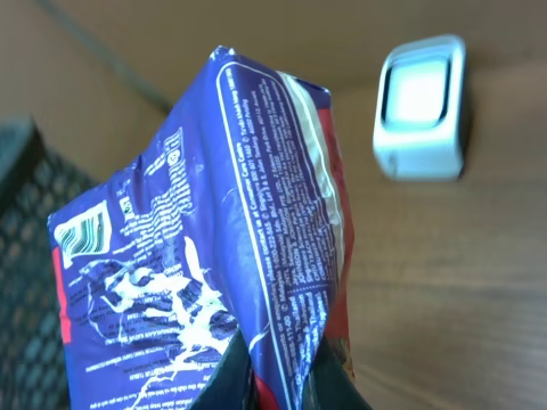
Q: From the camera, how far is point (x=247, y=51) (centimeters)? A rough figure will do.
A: About 63 centimeters
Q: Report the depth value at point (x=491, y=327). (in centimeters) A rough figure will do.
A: About 31 centimeters
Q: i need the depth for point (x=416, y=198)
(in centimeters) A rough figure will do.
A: About 42 centimeters
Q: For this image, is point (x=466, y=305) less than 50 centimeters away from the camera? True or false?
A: True
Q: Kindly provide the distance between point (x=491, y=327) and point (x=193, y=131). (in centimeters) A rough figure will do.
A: About 32 centimeters
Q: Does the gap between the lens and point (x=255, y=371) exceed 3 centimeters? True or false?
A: True
